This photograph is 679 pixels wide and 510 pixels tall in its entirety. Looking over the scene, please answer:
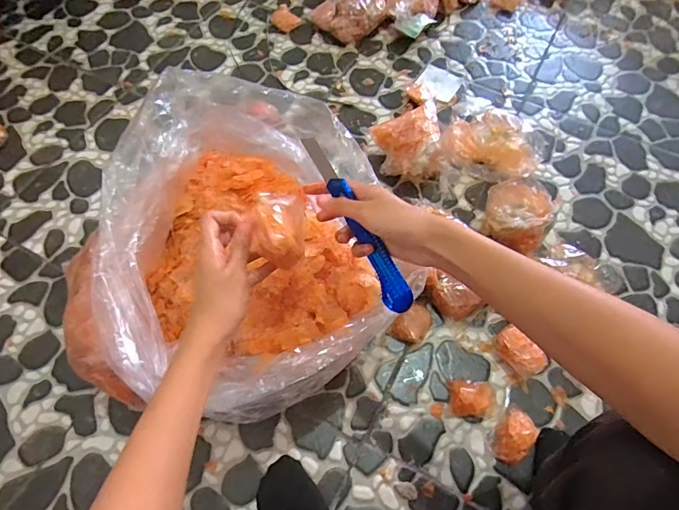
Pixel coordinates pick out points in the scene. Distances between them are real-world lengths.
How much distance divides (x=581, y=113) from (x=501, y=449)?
696 mm

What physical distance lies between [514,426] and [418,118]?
53.6 cm

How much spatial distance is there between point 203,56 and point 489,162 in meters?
0.675

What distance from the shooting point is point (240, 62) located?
953 mm

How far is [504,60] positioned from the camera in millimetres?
947

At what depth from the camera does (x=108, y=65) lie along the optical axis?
93.8 centimetres

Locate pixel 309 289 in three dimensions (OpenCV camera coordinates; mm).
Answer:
(-34, 39, 474)

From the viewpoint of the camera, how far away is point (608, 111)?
0.878m

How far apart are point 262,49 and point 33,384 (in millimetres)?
793

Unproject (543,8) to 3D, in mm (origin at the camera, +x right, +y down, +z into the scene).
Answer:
(496, -599, 1009)

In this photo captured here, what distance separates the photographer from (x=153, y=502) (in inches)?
9.37

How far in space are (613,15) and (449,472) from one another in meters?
1.080

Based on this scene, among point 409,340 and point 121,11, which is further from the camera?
point 121,11

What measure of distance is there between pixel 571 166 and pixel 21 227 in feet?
3.445

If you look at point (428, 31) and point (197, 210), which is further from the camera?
point (428, 31)

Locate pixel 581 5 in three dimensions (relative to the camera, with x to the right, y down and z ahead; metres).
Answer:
(0.588, -0.605, 1.006)

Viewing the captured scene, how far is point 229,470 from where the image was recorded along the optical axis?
616 millimetres

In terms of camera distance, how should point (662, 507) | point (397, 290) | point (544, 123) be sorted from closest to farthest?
point (662, 507) < point (397, 290) < point (544, 123)

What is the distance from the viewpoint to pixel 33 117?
0.882m

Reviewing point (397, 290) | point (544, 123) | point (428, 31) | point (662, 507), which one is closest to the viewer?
point (662, 507)

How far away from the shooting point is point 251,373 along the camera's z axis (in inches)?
17.98

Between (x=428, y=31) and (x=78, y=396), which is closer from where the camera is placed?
(x=78, y=396)

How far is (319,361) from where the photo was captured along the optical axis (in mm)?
460
